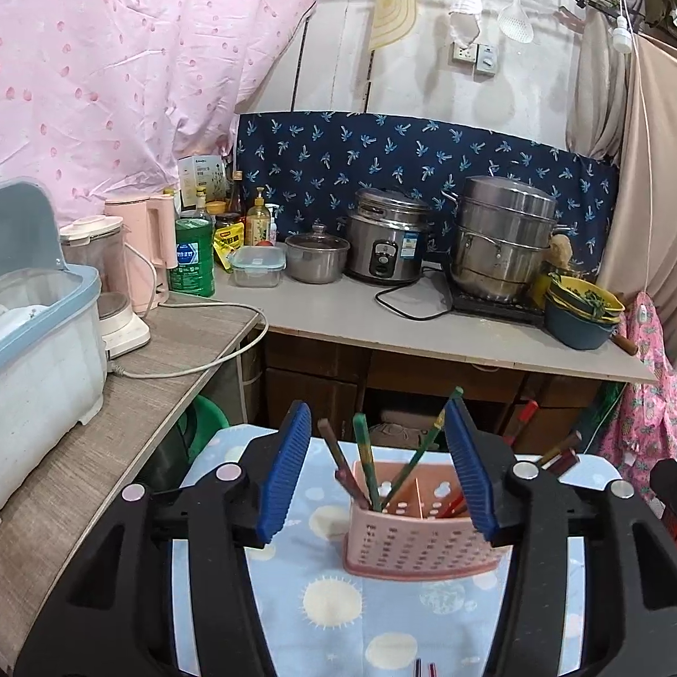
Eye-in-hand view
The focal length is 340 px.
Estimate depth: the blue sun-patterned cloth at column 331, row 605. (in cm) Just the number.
25.5

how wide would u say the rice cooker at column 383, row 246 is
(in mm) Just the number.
229

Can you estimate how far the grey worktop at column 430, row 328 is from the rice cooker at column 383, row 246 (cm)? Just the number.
28.2

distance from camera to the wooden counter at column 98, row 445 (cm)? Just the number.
30.0

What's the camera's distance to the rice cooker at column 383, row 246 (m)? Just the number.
0.931

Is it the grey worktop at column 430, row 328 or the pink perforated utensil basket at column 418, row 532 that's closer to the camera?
pink perforated utensil basket

